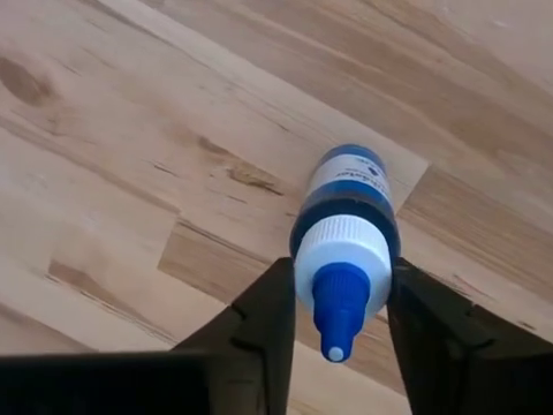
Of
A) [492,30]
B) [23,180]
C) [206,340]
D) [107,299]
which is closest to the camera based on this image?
[206,340]

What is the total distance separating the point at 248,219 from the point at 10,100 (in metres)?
0.141

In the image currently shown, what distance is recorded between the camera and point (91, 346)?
0.881 feet

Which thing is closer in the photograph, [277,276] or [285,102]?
[277,276]

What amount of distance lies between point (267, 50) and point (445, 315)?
14.2 centimetres

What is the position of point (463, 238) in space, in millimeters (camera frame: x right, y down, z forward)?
(93, 15, 178)

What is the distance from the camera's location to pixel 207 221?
0.210 metres

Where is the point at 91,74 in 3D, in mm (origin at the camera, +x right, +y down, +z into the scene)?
(-92, -67, 195)

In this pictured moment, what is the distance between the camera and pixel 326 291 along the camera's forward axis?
0.292 ft

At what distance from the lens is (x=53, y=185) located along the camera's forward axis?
224 millimetres

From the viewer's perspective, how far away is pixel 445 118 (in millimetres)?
161

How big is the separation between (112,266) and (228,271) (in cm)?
7.6

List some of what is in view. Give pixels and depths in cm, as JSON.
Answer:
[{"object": "blue food coloring bottle", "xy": [345, 197], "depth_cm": 11.1}]

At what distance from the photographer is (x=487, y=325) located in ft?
0.205

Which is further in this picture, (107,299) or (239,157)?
(107,299)

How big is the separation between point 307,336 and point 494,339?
0.173 meters

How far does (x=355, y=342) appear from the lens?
0.215m

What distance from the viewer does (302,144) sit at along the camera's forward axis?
0.181 meters
